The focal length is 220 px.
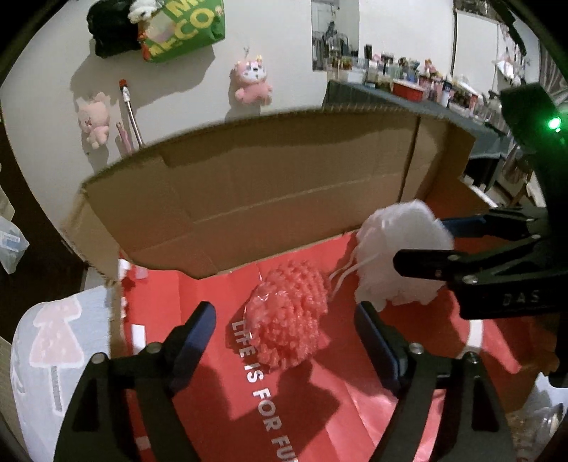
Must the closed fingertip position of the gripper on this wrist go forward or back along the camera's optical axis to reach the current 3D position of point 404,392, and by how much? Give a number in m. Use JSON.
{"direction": "back", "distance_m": 0.078}

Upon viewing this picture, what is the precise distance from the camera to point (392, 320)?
0.554ft

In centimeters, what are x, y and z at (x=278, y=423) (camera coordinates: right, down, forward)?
(-0.5, 13.0, 12.1)

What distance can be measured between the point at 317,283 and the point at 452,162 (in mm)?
212

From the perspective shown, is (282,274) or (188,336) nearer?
(188,336)

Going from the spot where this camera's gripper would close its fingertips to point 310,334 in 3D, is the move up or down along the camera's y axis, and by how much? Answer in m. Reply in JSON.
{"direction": "down", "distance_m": 0.024}

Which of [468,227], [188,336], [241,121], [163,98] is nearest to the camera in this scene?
[188,336]

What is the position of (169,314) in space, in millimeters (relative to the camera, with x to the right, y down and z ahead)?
(-95, 56, 156)

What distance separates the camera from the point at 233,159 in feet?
0.445

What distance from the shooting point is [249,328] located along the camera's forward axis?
127 mm

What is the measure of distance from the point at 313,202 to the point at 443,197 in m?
0.176

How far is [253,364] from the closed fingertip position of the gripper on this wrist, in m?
0.067

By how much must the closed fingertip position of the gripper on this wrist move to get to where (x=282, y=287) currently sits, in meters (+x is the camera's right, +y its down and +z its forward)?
(-0.001, -0.008, 0.010)

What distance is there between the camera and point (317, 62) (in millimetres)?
810

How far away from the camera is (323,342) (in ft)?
0.533

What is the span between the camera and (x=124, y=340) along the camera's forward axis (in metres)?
0.110

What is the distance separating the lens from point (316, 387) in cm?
13.9

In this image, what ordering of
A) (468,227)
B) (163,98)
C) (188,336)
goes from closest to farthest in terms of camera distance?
(188,336)
(468,227)
(163,98)

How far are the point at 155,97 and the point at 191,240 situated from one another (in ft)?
3.193

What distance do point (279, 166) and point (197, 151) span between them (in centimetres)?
6.0

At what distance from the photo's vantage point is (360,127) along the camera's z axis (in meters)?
0.146

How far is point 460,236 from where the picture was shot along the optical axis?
15.0 cm

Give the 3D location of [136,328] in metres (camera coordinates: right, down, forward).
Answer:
(-0.114, 0.063, 0.131)

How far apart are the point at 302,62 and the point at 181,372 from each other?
1.213 meters

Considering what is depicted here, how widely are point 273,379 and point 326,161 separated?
0.572 ft

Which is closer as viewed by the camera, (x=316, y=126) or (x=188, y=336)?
(x=188, y=336)

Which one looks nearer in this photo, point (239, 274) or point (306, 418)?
point (306, 418)
